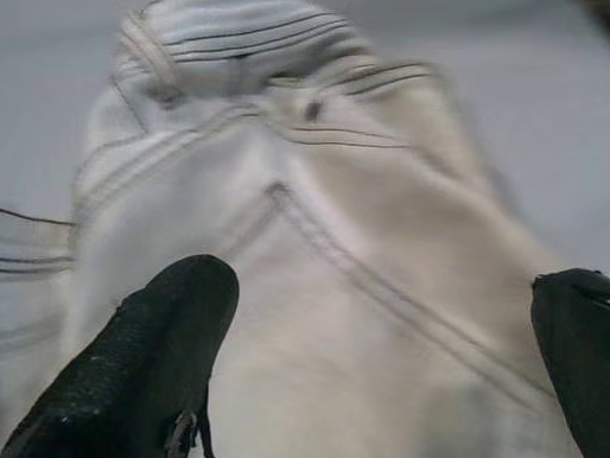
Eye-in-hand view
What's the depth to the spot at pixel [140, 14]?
I'd estimate 0.204 m.

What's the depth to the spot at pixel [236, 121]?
I'd estimate 0.196 m.

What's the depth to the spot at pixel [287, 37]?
I'd estimate 0.217 m.

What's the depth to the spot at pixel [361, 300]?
I'd estimate 0.175 m.

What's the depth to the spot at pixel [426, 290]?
I'd estimate 0.166 m.

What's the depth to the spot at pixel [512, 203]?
I'd estimate 0.202 m.

